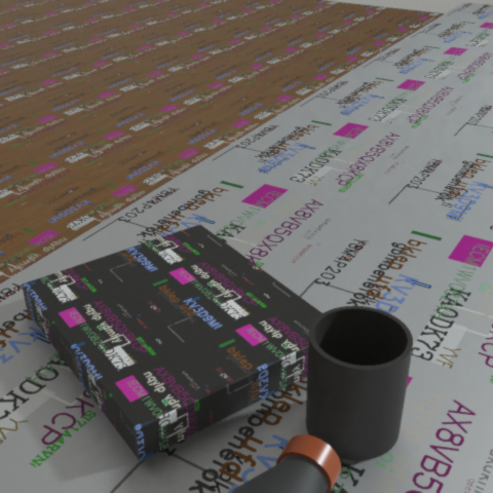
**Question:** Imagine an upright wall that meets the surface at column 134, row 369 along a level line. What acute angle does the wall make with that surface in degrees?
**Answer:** approx. 90 deg

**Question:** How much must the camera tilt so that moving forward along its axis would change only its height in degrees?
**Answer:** approx. 59 deg

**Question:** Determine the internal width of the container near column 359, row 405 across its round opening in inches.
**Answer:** approx. 2 in

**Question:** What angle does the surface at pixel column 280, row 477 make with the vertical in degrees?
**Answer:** approx. 67 deg

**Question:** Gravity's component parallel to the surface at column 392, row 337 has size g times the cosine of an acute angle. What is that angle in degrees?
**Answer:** approx. 0 deg

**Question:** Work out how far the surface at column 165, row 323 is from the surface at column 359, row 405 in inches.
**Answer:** approx. 6 in

